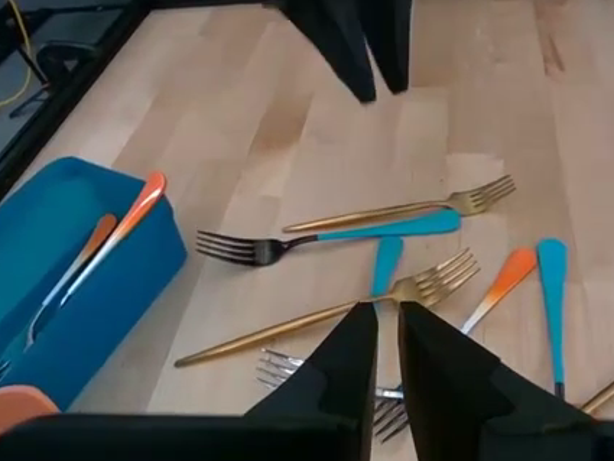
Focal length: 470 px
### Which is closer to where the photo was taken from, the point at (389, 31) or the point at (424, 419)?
point at (424, 419)

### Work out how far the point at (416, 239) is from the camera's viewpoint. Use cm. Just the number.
35.5

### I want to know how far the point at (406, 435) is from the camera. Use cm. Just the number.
26.6

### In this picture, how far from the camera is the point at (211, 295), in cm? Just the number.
36.0

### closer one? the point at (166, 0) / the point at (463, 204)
point at (463, 204)

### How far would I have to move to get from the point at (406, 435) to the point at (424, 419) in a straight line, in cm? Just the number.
20.7

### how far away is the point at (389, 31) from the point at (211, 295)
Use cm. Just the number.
22.3

